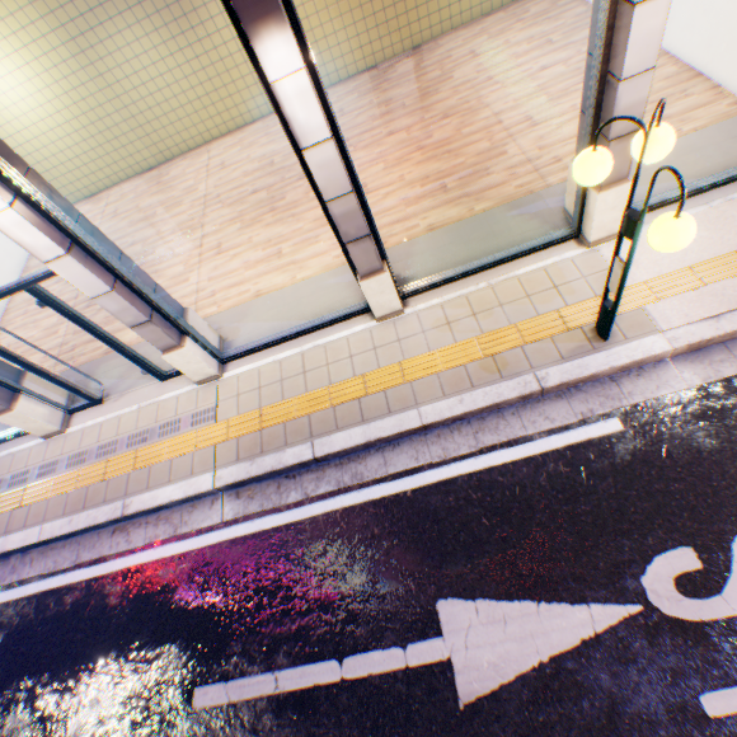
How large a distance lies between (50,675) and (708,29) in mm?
12167

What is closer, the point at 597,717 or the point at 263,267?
the point at 597,717

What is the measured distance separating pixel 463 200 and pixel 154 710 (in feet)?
25.0

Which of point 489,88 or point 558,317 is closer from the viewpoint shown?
point 558,317

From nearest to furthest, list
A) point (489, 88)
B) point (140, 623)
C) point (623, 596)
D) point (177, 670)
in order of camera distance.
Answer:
point (623, 596) < point (177, 670) < point (140, 623) < point (489, 88)

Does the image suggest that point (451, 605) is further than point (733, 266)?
No

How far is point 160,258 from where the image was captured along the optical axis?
8357 millimetres

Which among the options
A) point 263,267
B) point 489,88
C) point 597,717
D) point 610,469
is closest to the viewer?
point 597,717

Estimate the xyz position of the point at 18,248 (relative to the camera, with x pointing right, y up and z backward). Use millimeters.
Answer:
(-8705, 2995, -10056)

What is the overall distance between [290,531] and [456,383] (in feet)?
8.67

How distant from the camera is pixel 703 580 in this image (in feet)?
11.4

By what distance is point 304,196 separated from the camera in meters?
7.89

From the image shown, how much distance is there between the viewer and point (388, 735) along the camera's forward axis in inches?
142

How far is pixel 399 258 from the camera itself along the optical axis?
6.23 m

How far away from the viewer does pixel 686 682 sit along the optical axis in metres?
3.21

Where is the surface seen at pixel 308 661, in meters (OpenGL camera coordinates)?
(-0.60, -2.92, -4.07)

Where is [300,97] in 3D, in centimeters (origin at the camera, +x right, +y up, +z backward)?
(-55, 222, -331)

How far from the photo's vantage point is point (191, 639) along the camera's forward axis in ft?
14.8

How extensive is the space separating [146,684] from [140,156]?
11.2 metres

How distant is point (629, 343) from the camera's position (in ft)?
14.7

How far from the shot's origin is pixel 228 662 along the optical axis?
4289 millimetres

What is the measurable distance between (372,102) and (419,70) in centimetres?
129

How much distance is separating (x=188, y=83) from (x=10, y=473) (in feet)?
28.9
